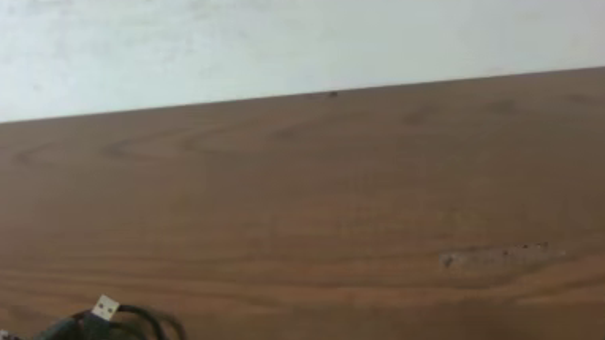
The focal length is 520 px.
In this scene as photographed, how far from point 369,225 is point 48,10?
0.475m

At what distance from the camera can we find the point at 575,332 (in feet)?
0.907

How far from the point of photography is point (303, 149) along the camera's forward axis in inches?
19.99

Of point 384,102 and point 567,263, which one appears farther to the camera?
point 384,102

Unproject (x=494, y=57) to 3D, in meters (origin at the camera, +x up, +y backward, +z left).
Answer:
(0.125, -0.561, -0.214)

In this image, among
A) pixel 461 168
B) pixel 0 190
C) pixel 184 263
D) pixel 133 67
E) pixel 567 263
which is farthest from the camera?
pixel 133 67

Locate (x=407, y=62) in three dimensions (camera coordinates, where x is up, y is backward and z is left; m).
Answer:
(0.122, -0.580, -0.120)

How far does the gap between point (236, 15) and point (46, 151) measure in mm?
266

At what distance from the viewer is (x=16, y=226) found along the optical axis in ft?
1.538

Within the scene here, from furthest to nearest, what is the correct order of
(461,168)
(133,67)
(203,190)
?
(133,67), (203,190), (461,168)

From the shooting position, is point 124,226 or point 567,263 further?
point 124,226

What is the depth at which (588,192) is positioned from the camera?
14.92 inches

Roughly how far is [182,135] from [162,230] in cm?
17.2

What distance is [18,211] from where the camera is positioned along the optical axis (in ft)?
1.619

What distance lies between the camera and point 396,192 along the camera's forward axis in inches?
16.53

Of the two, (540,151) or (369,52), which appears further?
(369,52)

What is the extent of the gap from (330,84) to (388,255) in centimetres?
29.9

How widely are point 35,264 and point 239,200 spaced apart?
0.552ft

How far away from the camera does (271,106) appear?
606 mm

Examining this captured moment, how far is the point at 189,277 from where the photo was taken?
373 millimetres

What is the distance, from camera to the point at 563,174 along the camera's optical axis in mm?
404

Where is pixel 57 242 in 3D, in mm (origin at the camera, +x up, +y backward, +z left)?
(-61, -438, 203)

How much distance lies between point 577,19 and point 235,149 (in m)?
0.383
